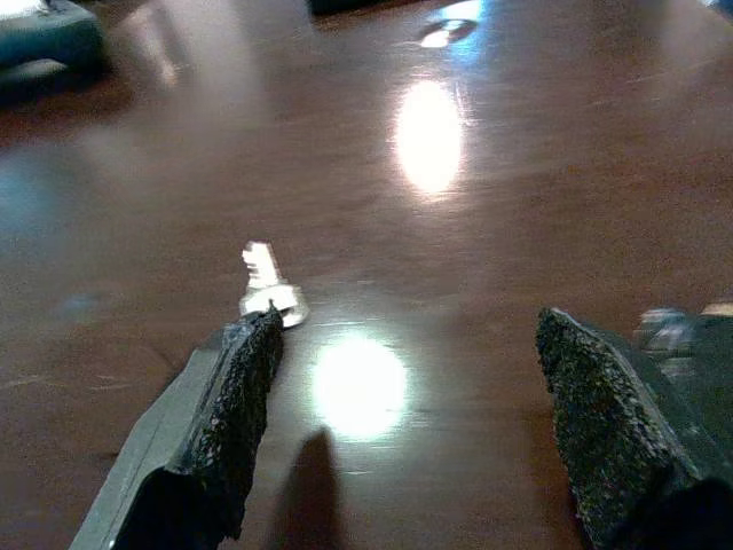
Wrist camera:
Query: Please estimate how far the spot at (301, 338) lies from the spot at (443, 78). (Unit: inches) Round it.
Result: roughly 7in
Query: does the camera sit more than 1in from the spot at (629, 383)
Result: yes
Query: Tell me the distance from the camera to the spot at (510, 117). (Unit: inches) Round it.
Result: roughly 8in
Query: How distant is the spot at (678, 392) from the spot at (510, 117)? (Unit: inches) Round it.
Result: roughly 7in
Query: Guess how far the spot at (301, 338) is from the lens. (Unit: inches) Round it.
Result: roughly 6in
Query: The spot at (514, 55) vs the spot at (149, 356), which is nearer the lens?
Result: the spot at (149, 356)
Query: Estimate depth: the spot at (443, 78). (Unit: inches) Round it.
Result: roughly 10in
